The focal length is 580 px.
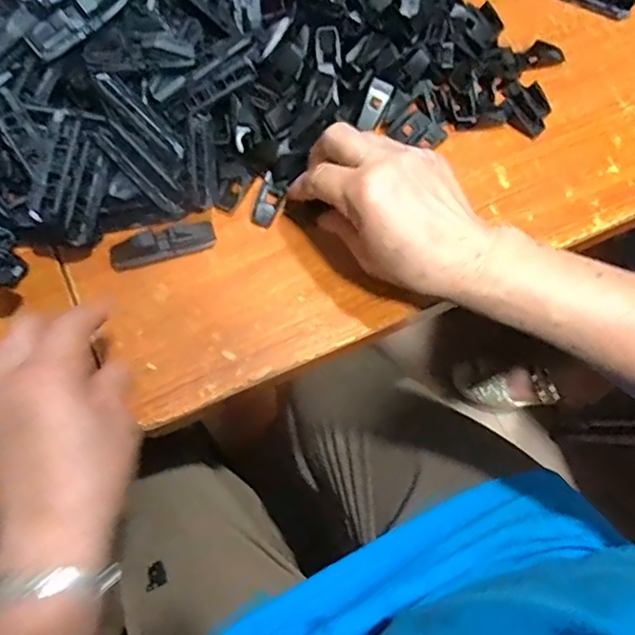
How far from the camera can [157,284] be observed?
41.6 cm

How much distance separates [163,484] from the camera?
47.4cm

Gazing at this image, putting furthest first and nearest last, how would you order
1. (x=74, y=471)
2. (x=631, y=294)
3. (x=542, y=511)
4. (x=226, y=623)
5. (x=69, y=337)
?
(x=542, y=511) > (x=226, y=623) > (x=631, y=294) > (x=69, y=337) > (x=74, y=471)

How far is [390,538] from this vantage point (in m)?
0.468

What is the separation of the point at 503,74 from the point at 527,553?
1.264 feet

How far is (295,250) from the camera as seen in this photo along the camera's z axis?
431mm

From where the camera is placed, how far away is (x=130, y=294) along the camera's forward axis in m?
0.412

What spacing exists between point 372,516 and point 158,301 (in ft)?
0.937

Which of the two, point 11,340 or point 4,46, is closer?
point 11,340

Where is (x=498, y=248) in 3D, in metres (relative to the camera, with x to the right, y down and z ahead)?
(0.105, -0.040, 0.342)

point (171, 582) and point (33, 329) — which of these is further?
point (171, 582)

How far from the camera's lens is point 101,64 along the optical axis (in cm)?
40.3

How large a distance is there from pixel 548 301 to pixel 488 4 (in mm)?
325

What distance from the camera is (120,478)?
11.53 inches

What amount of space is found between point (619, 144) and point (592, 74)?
72mm

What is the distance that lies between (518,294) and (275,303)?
0.549 ft

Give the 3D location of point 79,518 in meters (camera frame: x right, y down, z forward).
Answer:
(-0.111, 0.093, 0.264)

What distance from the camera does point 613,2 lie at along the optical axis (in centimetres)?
53.4

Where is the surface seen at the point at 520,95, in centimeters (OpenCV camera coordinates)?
(16.6, -18.2, 48.4)

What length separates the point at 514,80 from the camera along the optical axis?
490mm

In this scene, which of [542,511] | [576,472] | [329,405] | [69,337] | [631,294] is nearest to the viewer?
[69,337]

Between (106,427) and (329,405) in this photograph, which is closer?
(106,427)
